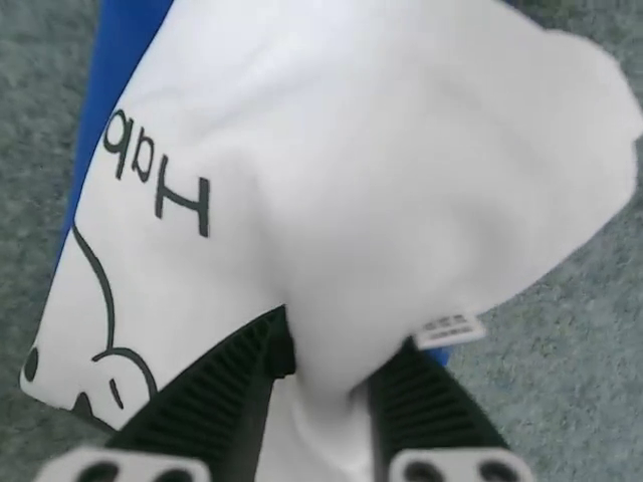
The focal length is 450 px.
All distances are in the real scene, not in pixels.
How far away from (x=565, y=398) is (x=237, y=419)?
0.696 feet

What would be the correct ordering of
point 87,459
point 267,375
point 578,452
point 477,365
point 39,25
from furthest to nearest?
point 578,452, point 477,365, point 39,25, point 267,375, point 87,459

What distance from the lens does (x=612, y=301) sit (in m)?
0.230

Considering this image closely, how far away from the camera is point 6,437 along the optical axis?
17.7 centimetres

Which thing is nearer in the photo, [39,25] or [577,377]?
[39,25]

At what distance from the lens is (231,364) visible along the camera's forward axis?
102 mm

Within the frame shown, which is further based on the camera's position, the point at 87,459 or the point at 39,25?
the point at 39,25

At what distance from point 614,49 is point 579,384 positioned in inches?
6.46

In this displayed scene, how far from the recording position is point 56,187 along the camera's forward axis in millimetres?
160

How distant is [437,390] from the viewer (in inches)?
3.72

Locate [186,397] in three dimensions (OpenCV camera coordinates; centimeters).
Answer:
(-2.9, 3.1, 9.1)

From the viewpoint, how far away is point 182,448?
8.0 cm

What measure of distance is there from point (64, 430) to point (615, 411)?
0.274 meters

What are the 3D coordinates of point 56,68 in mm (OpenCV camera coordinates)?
(-91, -58, 151)

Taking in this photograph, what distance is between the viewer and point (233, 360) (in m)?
0.103

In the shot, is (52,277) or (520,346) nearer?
(52,277)

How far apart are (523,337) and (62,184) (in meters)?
0.211

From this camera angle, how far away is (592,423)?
0.816 feet

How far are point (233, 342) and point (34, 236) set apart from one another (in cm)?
10.2

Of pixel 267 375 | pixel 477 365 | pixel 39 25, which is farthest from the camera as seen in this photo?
pixel 477 365

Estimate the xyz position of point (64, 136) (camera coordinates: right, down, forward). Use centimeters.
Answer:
(-9.1, -3.6, 15.6)

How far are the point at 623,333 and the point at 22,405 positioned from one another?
0.280 m

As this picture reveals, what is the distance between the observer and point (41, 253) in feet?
0.537
